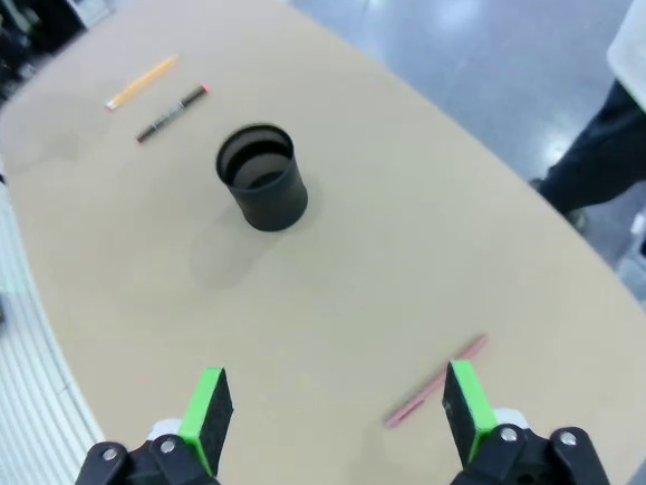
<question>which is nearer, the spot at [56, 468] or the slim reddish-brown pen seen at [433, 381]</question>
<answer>the slim reddish-brown pen seen at [433, 381]</answer>
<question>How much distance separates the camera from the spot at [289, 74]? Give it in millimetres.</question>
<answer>around 566 mm</answer>
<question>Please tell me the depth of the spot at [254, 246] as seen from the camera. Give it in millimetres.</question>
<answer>around 468 mm</answer>
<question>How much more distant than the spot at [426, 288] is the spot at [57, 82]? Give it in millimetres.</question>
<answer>around 229 mm</answer>
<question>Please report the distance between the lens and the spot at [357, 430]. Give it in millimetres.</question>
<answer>around 380 mm</answer>
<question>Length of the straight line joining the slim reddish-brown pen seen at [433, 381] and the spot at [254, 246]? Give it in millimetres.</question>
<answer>around 250 mm</answer>
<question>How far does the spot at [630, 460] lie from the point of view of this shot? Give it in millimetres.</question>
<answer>around 315 mm</answer>
